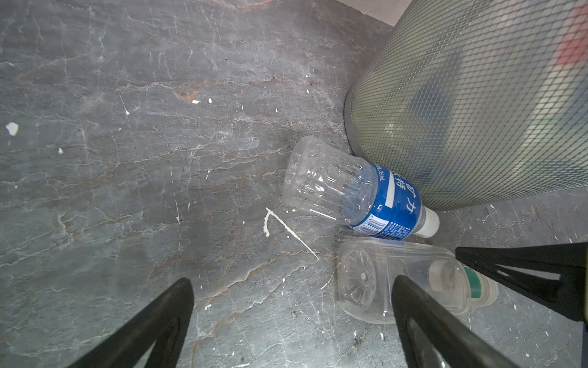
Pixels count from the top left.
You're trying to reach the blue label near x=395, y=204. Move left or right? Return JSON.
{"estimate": "right"}

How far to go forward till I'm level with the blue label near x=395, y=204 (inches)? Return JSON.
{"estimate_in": 3.3}

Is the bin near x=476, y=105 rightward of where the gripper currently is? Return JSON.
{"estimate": true}

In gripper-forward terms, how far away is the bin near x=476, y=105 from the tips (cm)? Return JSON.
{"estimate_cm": 9.7}

